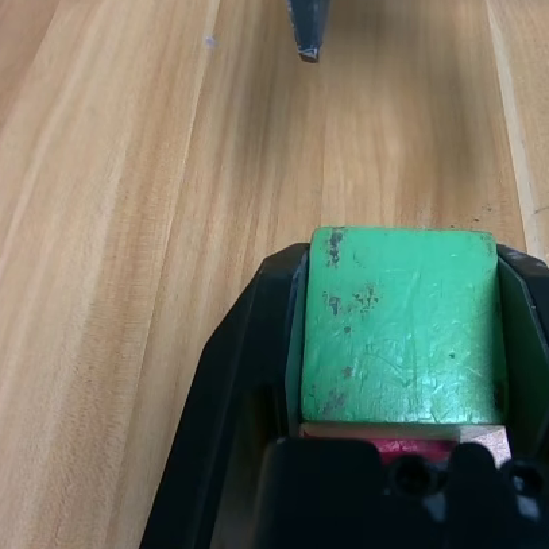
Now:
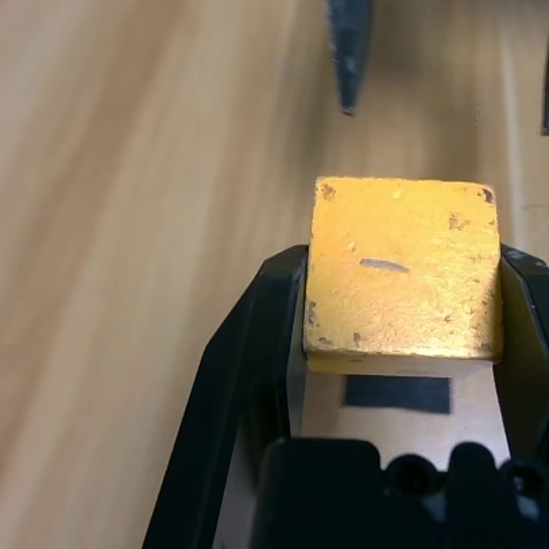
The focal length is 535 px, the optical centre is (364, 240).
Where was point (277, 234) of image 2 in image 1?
[206, 263]
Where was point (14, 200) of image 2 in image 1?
out of view
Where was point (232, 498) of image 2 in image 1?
on the gripper
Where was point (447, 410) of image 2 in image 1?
hidden
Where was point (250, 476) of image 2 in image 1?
on the gripper
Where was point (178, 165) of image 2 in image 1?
[66, 172]
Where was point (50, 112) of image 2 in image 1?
out of view
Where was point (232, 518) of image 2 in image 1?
on the gripper
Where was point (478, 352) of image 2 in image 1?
moved
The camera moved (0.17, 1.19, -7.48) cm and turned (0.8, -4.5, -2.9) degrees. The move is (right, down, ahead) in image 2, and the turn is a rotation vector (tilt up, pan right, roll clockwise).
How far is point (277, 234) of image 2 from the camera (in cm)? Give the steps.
Same point in image 1: (206, 263)
Lens distortion: small
Without the rotation = (206, 263) rotated by (-0.8, 4.5, 2.9) degrees = (250, 263)
Disparity in y = 263 - 234 = 29 px
Pixels from centre = 263 - 240 = 23 px
Depth = (focal length * move down - pixels from centre * move ahead) / disparity = (535 * 1.19 - 23 * (-7.48)) / 29 = (636.65 - (-172.04)) / 29 = 808.69 / 29 = 27.9 cm
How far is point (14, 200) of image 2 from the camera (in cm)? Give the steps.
Same point in image 1: out of view, so can't triangulate
Depth ~ 28.8 cm
